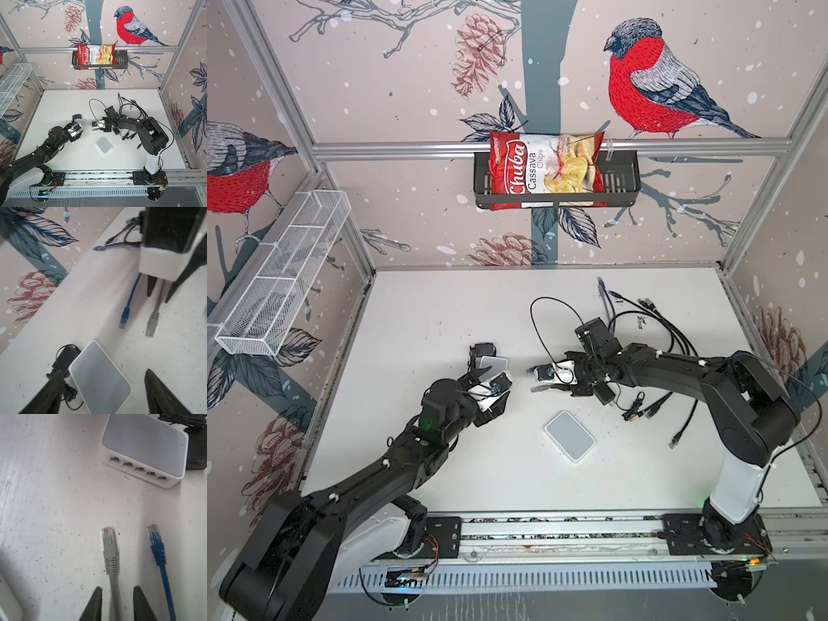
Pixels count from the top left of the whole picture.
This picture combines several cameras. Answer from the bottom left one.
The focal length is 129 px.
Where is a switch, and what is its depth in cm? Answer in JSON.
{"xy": [143, 444], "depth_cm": 14.8}
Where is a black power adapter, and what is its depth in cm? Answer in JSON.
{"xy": [198, 450], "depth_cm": 17.2}
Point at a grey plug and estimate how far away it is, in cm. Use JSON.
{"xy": [109, 543], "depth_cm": 14.0}
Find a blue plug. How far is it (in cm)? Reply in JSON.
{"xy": [155, 535], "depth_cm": 15.3}
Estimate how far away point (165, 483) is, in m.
0.16
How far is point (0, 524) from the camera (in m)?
0.11
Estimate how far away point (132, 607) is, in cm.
13.5
